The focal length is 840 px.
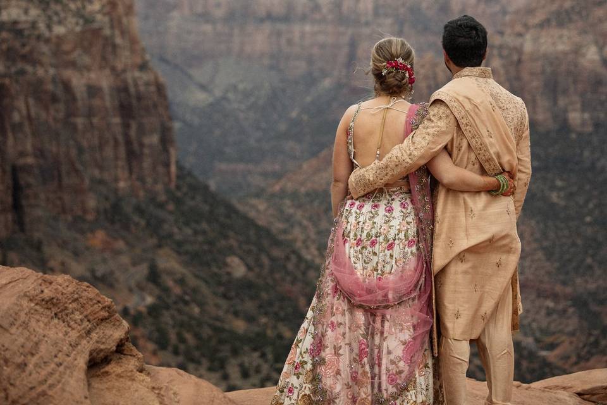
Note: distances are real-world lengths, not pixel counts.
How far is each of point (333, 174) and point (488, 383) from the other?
1811 millimetres

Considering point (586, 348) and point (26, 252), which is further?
point (586, 348)

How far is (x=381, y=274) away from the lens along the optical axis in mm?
5625

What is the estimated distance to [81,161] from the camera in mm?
29703

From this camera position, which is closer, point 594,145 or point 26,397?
point 26,397

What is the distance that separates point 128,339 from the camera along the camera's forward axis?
621cm

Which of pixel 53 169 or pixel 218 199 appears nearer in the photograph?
pixel 53 169

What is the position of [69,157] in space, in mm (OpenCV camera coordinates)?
(-7694, -1468, 27609)

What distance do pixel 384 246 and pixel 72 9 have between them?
27079 mm

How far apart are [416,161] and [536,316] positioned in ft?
120

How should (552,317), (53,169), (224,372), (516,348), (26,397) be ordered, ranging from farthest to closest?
(552,317), (516,348), (53,169), (224,372), (26,397)

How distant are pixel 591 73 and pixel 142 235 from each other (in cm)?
4376

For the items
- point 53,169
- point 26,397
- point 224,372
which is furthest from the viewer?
point 53,169

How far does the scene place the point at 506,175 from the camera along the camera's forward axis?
5637mm

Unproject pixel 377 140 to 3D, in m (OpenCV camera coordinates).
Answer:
(0.50, -0.42, 5.71)

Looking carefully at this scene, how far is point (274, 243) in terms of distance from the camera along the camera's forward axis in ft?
128

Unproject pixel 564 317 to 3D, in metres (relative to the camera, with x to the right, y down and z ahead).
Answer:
(12.21, 5.40, 39.25)

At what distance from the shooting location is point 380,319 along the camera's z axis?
5.65 metres

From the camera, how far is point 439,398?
581cm

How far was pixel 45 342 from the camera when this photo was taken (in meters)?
5.31

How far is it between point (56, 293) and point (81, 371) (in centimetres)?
67

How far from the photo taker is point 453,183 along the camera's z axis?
553 cm

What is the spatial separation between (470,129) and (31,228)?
68.8ft
